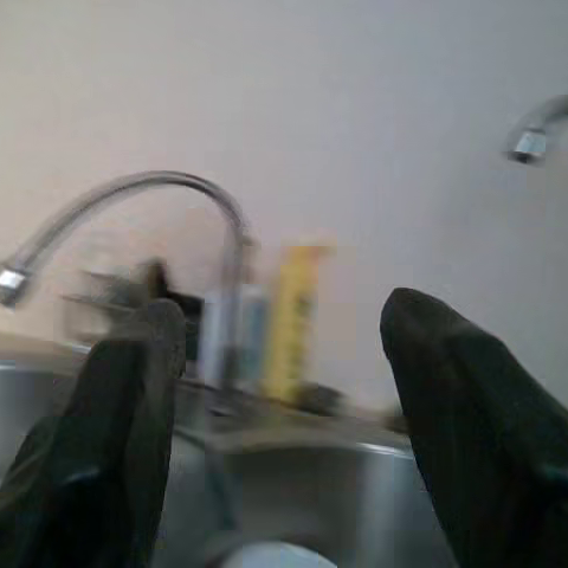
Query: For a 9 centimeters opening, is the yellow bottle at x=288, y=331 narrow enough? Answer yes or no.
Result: Yes.
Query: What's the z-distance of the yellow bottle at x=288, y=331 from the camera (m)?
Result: 0.558 meters.
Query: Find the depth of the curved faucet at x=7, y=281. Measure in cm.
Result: 44.9 centimeters.
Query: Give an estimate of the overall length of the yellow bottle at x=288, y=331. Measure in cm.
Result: 18.3 centimeters.
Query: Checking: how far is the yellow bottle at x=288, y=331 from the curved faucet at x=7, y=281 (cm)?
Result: 30.1 centimeters.
